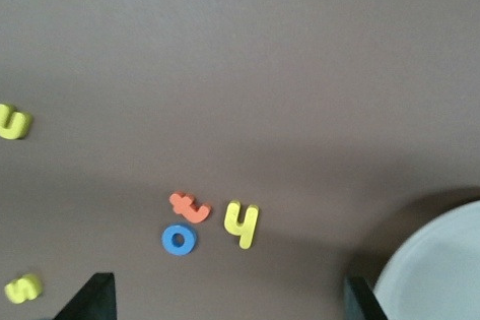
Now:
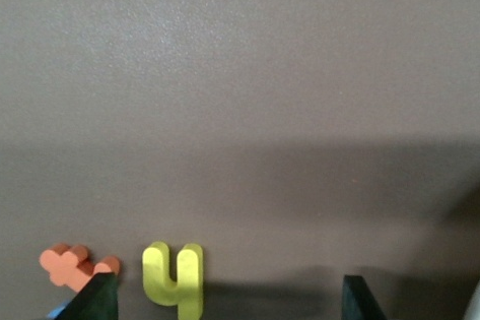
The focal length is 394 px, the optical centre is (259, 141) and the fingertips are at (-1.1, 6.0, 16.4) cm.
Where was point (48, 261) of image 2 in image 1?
[174, 200]
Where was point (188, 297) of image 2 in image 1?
[247, 232]
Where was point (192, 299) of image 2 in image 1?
[249, 233]
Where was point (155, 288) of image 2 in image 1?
[230, 224]
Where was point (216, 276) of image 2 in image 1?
[264, 224]
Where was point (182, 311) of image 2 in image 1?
[242, 239]
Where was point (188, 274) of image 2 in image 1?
[250, 221]
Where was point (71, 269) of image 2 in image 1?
[186, 206]
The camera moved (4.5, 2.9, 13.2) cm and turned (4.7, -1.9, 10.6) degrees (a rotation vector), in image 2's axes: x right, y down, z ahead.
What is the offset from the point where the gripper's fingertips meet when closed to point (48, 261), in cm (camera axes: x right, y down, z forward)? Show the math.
In image 1: (174, 200)
Lens distortion: small
Without the rotation = (174, 200) rotated by (-4.7, 1.9, -10.6) degrees = (202, 247)
Parallax in x = 202 - 48 = 154 px
Pixels from centre = 202 - 259 = -57 px
Depth = (focal length * move right - pixels from centre * move ahead) / parallax = (394 * 4.5 - (-57) * 13.2) / 154 = (1773 - (-752.4)) / 154 = 2525.4 / 154 = 16.4 cm
Right of the camera = (x - centre x) * depth / focal length = (48 - 259) * 16.4 / 394 = -8.8 cm
Down from the camera = (y - centre y) * depth / focal length = (261 - 141) * 16.4 / 394 = 5.0 cm
Offset = (right, down, depth) - fingertips = (-8.8, 5.0, 16.4) - (-1.1, 6.0, 16.4) = (-7.7, -1.0, 0.0) cm
Between the fingers? no
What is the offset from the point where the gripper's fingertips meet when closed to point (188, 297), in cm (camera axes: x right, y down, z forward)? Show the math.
In image 1: (247, 232)
Lens distortion: small
Without the rotation = (247, 232) rotated by (-4.7, 1.9, -10.6) degrees = (280, 266)
Parallax in x = 280 - 188 = 92 px
Pixels from centre = 280 - 259 = 21 px
Depth = (focal length * move right - pixels from centre * move ahead) / parallax = (394 * 4.5 - 21 * 13.2) / 92 = (1773 - 277.2) / 92 = 1495.8 / 92 = 16.3 cm
Right of the camera = (x - centre x) * depth / focal length = (188 - 259) * 16.3 / 394 = -2.9 cm
Down from the camera = (y - centre y) * depth / focal length = (297 - 141) * 16.3 / 394 = 6.5 cm
Offset = (right, down, depth) - fingertips = (-2.9, 6.5, 16.3) - (-1.1, 6.0, 16.4) = (-1.8, 0.5, -0.1) cm
Between the fingers? yes
